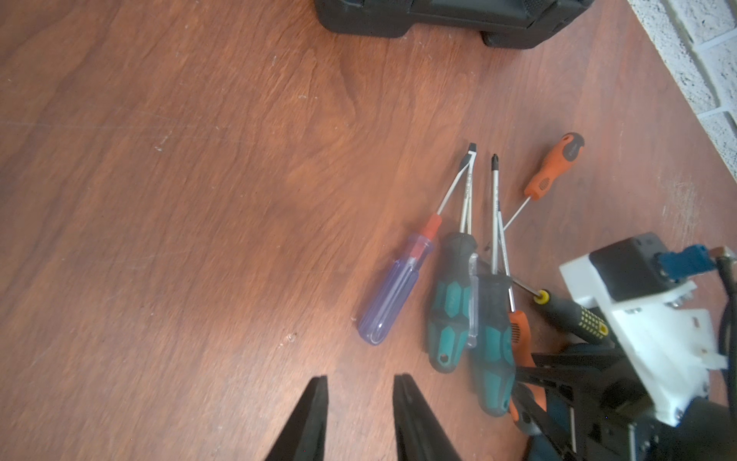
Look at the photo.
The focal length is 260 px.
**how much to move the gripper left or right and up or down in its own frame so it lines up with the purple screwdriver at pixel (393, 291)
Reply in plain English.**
Aligning the claw with the purple screwdriver at pixel (393, 291) in the tool frame takes 22 millimeters right and 32 millimeters down.

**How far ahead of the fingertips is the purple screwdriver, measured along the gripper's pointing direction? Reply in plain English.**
The approach depth from the fingertips to the purple screwdriver is about 89 millimeters.

